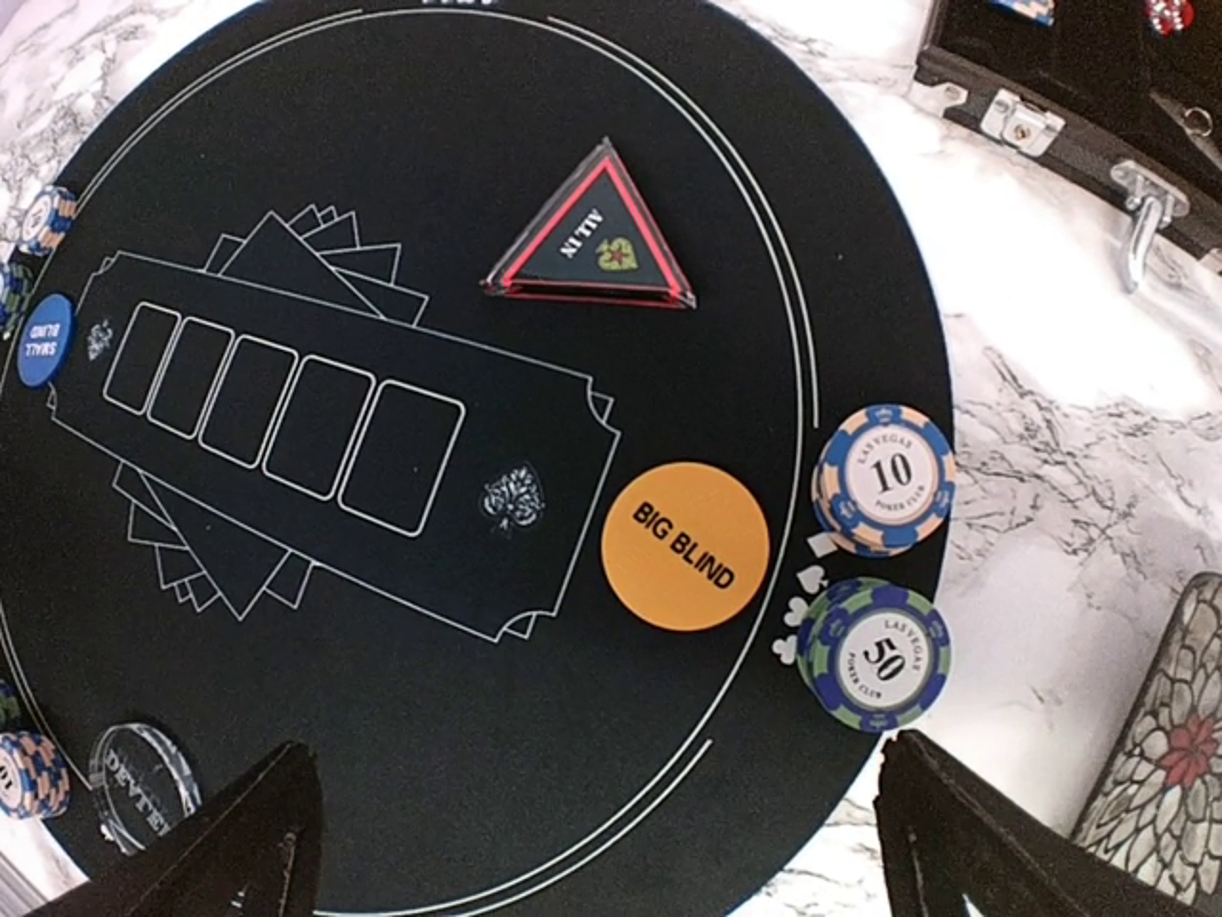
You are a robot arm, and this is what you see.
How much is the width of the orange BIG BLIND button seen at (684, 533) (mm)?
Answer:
roughly 49 mm
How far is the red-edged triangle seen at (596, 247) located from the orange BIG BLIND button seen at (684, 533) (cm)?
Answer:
Around 9.6 cm, point to point.
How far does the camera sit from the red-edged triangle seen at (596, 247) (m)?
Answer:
Looks like 0.208 m.
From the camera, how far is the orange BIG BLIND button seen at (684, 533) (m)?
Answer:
Depth: 0.189 m.
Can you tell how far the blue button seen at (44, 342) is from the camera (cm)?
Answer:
Depth: 24.6 cm.
